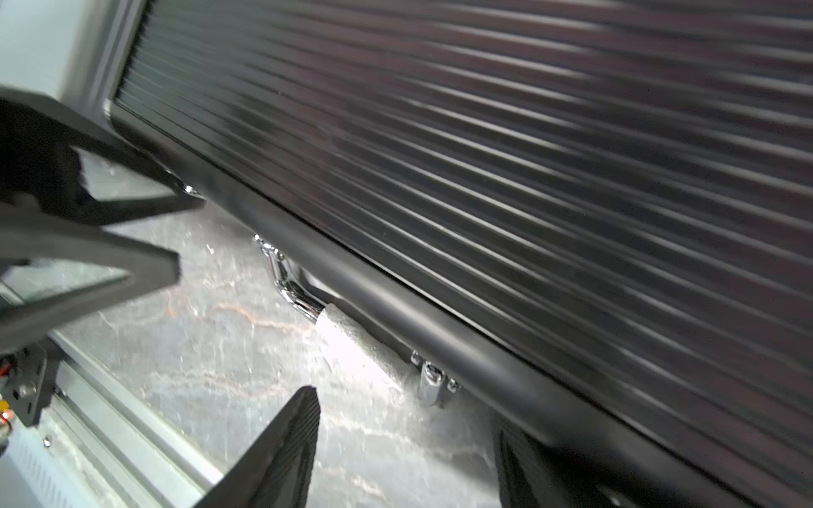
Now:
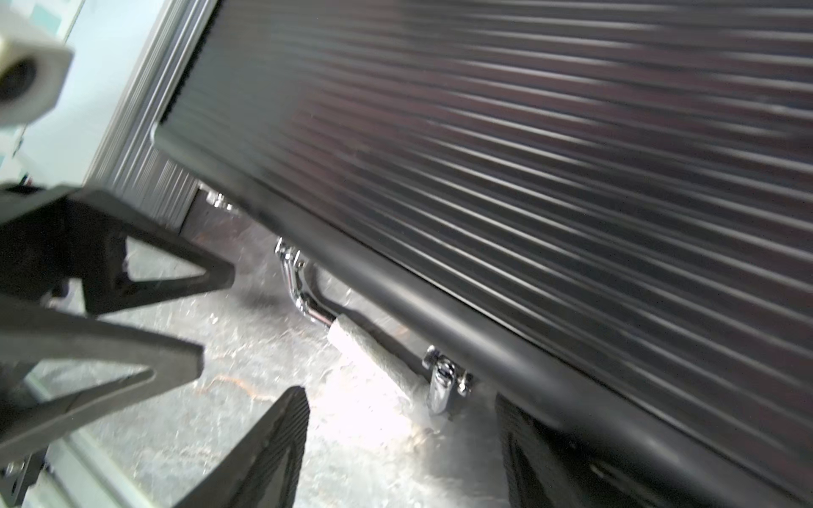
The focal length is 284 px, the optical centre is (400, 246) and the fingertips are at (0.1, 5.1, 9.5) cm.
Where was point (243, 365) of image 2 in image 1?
[243, 293]
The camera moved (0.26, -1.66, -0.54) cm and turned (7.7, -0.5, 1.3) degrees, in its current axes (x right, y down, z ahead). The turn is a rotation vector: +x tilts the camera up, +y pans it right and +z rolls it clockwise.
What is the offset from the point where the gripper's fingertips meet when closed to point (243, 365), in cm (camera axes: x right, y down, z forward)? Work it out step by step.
Match in image 1: (243, 293)
Lens distortion: small, but non-square pixels can throw off triangulation
Depth by eye ≈ 18.2 cm
Right of the camera ≈ -10.1 cm
Down from the camera ≈ 7.1 cm
From the fingertips = (right, down, depth) − fingertips = (-10.1, 7.1, 18.2) − (0.1, 5.1, 9.5) = (-10.2, 2.0, 8.7) cm
Between the fingers? no
